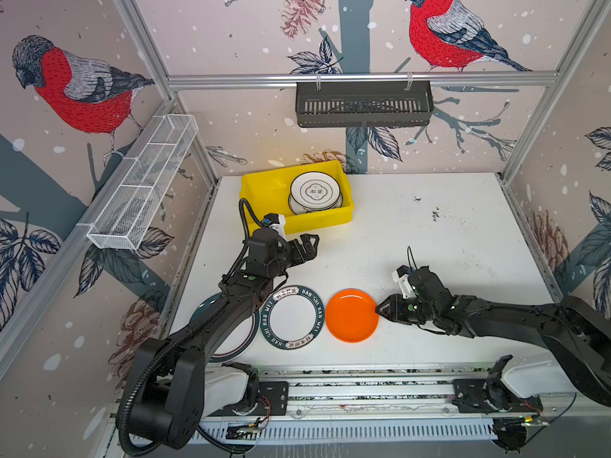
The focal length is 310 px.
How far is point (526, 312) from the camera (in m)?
0.52
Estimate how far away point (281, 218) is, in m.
0.81
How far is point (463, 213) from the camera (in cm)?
112.5
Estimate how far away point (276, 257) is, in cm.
70.2
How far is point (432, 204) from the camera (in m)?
1.17
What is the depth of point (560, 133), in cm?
99.9
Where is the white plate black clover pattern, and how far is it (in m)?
(313, 189), 1.129 m
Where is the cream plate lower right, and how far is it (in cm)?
(297, 208), 110.7 cm
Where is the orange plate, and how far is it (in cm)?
(349, 318), 86.7 cm
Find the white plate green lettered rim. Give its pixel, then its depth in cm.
(294, 311), 89.0 cm
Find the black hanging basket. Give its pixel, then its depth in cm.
(363, 104), 108.7 cm
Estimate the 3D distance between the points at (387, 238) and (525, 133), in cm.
64.5
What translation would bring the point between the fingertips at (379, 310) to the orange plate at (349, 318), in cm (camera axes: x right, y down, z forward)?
-8.4, 2.2, 0.6
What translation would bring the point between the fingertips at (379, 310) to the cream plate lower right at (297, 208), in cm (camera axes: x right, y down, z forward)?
-26.5, -28.3, 24.6
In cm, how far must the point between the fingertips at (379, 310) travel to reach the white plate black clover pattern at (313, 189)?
49.0
